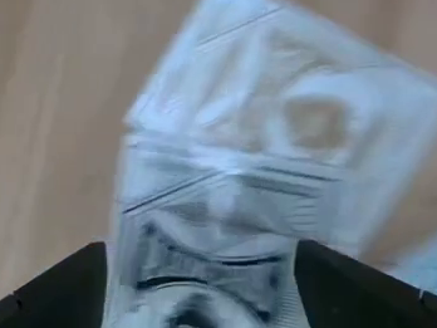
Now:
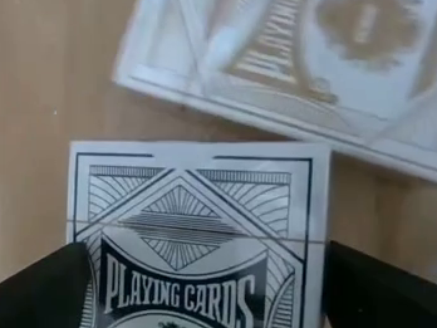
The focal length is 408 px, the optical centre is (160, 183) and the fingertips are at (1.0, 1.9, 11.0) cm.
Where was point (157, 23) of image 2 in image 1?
[165, 90]
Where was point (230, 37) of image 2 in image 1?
[217, 109]
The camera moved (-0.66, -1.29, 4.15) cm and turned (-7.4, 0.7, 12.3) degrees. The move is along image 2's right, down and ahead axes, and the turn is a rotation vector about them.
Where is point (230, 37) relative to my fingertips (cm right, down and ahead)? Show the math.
Same point in image 1: (217, 109)
Lens distortion: small
Corrected for the turn = (217, 109) rotated by (7.4, -0.7, -12.3) degrees = (190, 43)
Shift in x = 190 - 230 = -40 px
Pixels from centre = 190 - 160 = 30 px
Depth = (focal length · move right - pixels from centre · move ahead) / shift = (408 · (-0.66) - 30 · 4.15) / (-40) = (-269.28 - 124.5) / (-40) = -393.78 / (-40) = 9.8 cm
Right of the camera = (x - centre x) · depth / focal length = (230 - 160) · 9.8 / 408 = 1.7 cm
Down from the camera = (y - centre y) · depth / focal length = (37 - 183) · 9.8 / 408 = -3.5 cm
From the fingertips = (right, down, depth) - fingertips = (1.7, -3.5, 9.8) - (1.0, 1.9, 11.0) = (0.7, -5.4, -1.2) cm
Between the fingers? no
